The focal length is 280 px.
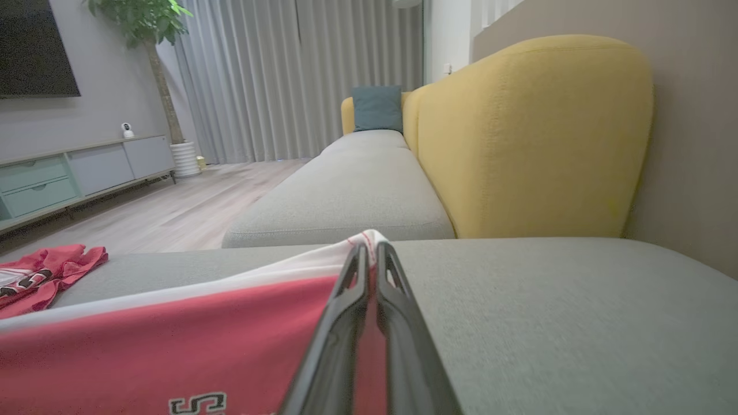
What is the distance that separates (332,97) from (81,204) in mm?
2742

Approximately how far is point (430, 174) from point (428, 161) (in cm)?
9.4

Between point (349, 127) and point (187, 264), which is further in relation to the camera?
point (349, 127)

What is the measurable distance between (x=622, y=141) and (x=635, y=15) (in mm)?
269

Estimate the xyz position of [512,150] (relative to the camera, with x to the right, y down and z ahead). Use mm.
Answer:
(253, -141, 496)

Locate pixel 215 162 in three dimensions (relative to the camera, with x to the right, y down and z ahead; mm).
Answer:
(-2117, -929, 3885)

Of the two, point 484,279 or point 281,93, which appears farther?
point 281,93

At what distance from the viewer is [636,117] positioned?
45.7 cm

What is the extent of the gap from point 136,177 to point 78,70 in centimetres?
99.2

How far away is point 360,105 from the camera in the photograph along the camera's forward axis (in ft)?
8.730

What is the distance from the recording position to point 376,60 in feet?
11.035

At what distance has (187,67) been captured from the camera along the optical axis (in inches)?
136.37

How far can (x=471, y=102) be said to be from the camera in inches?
22.03

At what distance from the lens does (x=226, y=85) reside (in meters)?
3.518

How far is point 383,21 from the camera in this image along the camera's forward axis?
10.555ft

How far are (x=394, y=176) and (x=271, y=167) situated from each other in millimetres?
2824

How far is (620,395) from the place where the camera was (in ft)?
0.631

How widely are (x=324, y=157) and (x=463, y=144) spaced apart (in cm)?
98.7

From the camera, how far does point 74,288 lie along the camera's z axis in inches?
15.37

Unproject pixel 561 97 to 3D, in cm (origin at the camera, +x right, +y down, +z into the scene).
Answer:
(31.5, -21.7, 45.5)

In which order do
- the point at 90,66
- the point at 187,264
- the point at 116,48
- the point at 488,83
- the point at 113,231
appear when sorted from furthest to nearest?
1. the point at 116,48
2. the point at 90,66
3. the point at 113,231
4. the point at 488,83
5. the point at 187,264

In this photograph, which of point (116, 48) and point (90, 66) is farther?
point (116, 48)

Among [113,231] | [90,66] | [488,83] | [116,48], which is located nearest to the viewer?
[488,83]
